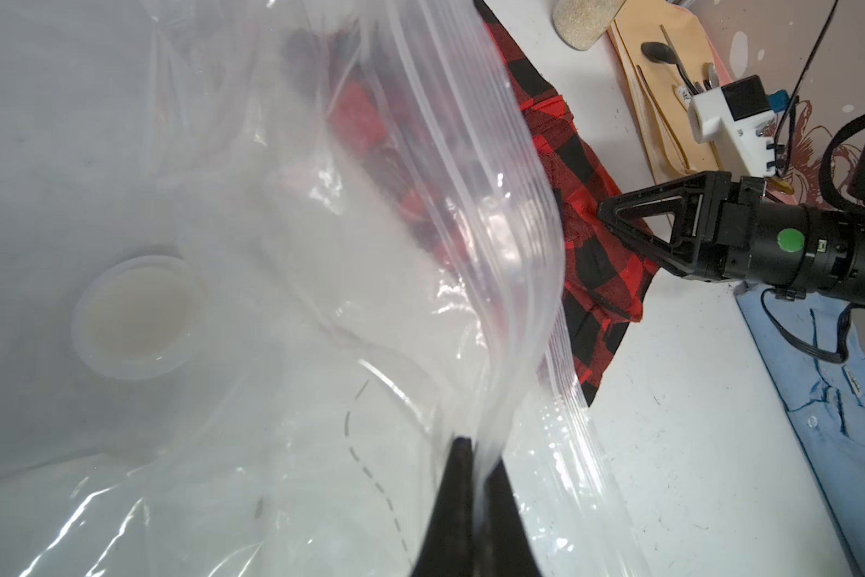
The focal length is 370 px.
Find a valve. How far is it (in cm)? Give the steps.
Position in the image: (137, 318)
Edges: (137, 257), (137, 380)
Span in the image = 380 − 257 = 123 px
Real span ≈ 5.6 cm
Depth = focal length × real span / span in the image = 370 × 5.6 / 123 = 16.8 cm
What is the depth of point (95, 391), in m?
0.16
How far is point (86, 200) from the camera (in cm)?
18.5
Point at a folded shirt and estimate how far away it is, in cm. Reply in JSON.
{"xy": [590, 268], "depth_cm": 28.7}
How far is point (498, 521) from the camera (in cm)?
6.7
